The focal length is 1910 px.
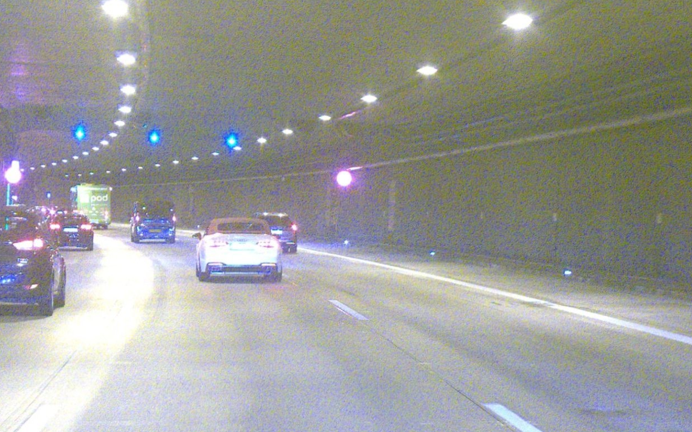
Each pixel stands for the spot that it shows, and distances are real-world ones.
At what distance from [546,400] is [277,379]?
2.90 m

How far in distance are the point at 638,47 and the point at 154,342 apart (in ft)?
56.2

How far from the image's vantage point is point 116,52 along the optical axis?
144 feet

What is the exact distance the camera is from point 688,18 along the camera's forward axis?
31754mm

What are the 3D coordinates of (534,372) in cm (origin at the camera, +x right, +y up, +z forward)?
(185, -153, 1876)

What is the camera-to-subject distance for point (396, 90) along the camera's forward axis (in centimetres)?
5312

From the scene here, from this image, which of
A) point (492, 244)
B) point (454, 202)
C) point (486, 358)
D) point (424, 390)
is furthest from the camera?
point (454, 202)

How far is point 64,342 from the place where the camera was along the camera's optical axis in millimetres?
22382

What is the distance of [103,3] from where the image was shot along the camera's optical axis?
1316 inches

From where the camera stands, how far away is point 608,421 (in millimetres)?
14430

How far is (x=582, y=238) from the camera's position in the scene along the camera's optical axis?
4923 centimetres

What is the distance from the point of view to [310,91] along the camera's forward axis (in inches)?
2188

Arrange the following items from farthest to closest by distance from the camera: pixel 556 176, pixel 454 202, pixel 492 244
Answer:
1. pixel 454 202
2. pixel 492 244
3. pixel 556 176

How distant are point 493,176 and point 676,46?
2546 centimetres

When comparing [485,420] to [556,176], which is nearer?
[485,420]

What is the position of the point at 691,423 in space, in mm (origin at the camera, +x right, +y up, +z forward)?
(2571, -1540, 14278)

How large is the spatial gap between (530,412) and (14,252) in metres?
12.3

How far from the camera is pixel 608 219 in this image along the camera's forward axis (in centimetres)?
4632

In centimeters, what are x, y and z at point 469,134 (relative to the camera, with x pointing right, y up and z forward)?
(411, 269, 6359)

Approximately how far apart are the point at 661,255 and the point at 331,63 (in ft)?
29.0

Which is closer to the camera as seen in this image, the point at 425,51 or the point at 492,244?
the point at 425,51

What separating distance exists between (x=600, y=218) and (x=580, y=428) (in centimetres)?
3351

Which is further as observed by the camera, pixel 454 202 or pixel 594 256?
pixel 454 202
